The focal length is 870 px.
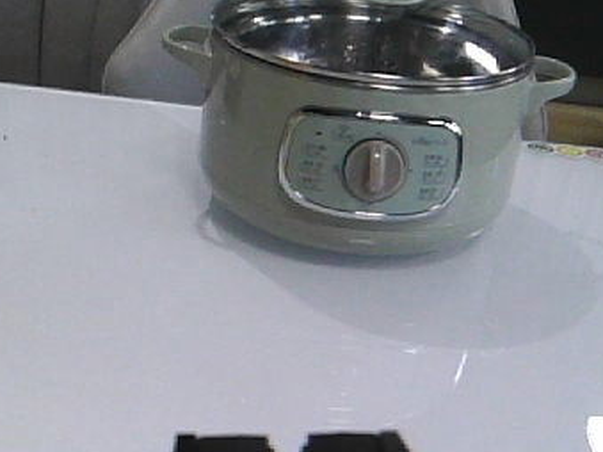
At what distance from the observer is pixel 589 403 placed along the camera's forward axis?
50.8cm

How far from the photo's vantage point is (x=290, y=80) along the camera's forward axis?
0.567 m

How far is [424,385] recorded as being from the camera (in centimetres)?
50.1

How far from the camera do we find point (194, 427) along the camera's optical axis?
454mm

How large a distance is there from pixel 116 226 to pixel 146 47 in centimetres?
35.3

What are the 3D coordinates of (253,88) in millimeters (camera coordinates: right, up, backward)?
(-32, 91, -585)

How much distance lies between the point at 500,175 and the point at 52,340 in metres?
0.328

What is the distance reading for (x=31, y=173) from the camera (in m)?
0.707

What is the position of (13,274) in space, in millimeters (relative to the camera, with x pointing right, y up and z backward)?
(-189, -32, -571)

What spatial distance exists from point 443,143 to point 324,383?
7.12 inches

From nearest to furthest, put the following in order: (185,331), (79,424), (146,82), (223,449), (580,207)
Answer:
1. (223,449)
2. (79,424)
3. (185,331)
4. (580,207)
5. (146,82)

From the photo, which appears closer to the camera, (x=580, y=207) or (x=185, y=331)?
(x=185, y=331)

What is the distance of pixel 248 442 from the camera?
11.7 cm

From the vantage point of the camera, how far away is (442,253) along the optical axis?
659 mm

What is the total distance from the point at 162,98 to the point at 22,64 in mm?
674

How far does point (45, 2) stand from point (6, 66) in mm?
133

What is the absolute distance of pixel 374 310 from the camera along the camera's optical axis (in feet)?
1.885

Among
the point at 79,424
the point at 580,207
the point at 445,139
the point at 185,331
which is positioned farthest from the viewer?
the point at 580,207

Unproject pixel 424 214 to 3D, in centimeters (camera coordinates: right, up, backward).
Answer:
(8.2, 0.8, -58.7)

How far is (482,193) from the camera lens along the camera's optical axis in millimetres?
617

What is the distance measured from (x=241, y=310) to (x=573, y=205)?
346mm

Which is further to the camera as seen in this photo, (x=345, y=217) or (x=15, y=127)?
(x=15, y=127)

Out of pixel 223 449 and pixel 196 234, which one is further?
pixel 196 234
